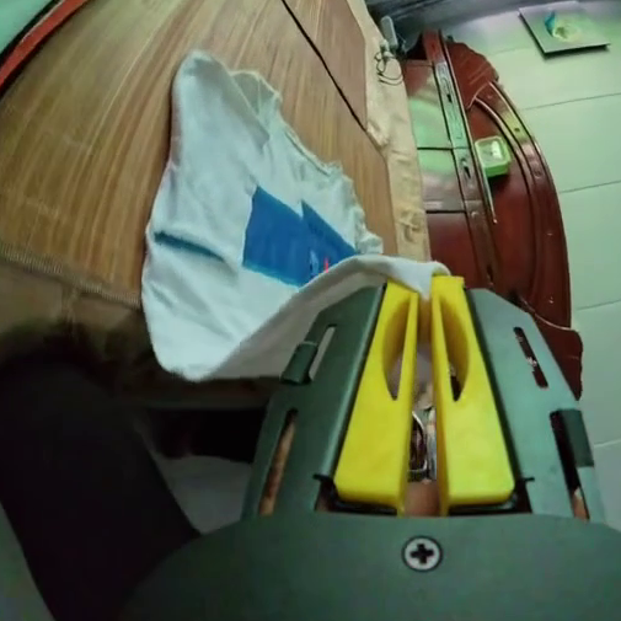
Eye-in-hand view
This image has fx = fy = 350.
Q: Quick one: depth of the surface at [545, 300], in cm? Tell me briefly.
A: 139 cm.
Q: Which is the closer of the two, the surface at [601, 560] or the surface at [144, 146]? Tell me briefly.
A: Pretty sure it's the surface at [601, 560].
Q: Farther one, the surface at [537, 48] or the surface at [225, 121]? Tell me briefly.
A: I think the surface at [537, 48].
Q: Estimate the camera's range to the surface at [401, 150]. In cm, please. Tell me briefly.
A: 156 cm from the camera.
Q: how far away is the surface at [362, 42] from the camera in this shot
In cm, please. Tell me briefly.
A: Close to 144 cm.
